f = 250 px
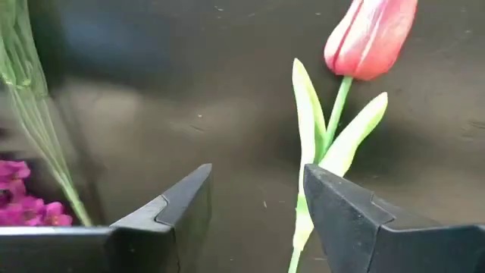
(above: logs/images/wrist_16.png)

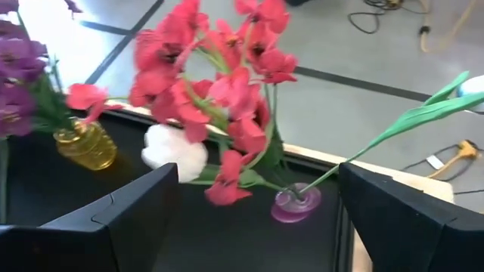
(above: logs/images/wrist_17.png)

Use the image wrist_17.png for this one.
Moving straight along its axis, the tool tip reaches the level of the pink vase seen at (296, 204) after 0.22 metres.
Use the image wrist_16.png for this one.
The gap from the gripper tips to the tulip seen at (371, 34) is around 0.09 metres.
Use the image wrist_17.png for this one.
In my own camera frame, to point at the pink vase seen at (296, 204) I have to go down.
